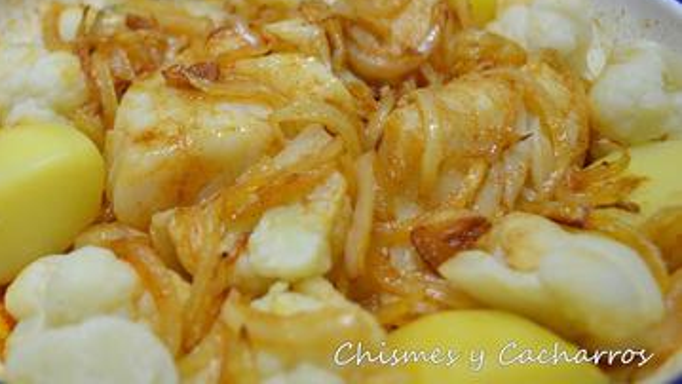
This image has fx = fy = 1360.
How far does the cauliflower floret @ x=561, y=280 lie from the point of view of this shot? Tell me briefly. 14.2 inches.
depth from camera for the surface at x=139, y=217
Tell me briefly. It's 16.1 inches away.
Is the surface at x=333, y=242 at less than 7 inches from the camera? no
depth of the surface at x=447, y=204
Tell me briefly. The depth is 16.0 inches.
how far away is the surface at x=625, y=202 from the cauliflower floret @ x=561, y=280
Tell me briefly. Looks like 2.1 inches.
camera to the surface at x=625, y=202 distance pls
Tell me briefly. 15.8 inches from the camera.
